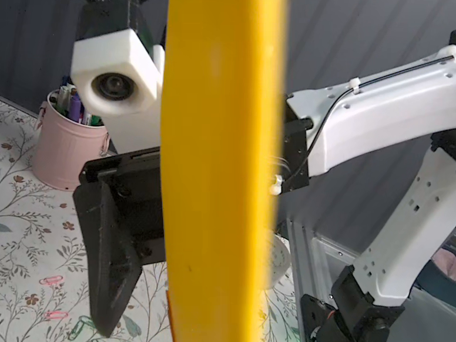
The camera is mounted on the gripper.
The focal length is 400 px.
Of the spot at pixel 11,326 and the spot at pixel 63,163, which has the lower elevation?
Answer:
the spot at pixel 11,326
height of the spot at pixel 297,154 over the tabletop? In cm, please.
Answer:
approximately 29.5 cm
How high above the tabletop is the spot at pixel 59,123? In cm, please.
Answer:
approximately 10.0 cm
